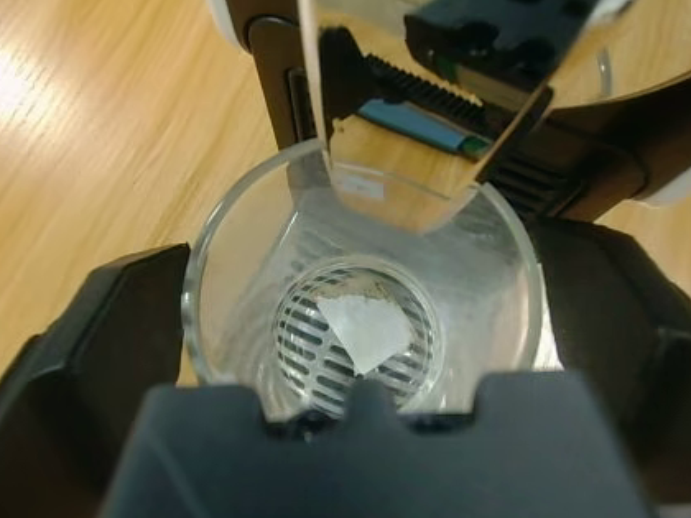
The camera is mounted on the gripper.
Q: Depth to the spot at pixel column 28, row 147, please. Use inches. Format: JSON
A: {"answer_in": 8.9}
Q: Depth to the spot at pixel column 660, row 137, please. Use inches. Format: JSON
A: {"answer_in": 3.3}
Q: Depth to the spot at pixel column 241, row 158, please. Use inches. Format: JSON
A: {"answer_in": 8.9}
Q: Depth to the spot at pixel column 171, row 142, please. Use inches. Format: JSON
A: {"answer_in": 9.0}
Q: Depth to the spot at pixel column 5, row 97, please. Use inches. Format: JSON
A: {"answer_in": 9.2}
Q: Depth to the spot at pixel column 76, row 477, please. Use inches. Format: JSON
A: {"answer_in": 2.9}
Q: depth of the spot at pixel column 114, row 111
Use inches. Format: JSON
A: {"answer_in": 9.2}
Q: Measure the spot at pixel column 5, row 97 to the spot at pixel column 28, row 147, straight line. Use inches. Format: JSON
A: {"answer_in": 1.2}
